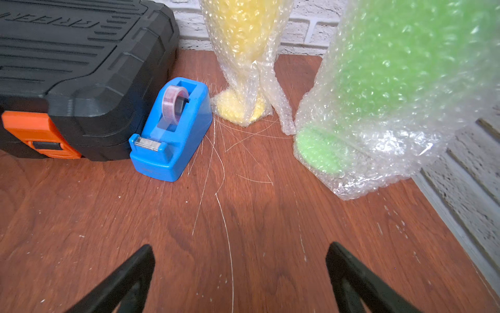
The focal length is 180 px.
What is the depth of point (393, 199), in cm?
20.3
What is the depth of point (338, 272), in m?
0.09
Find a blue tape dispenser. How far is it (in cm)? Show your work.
Pixel: (179, 120)
Endpoints: (144, 174), (200, 82)
Size in pixels = √((200 − 144)² + (174 − 82)²) = 108 px
Actual size ≈ 11.9 cm
Distance = focal length × actual size / size in pixels = 180 × 11.9 / 108 = 19.8 cm
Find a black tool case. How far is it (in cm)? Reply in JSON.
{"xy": [89, 54], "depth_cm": 18.8}
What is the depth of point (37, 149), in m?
0.16
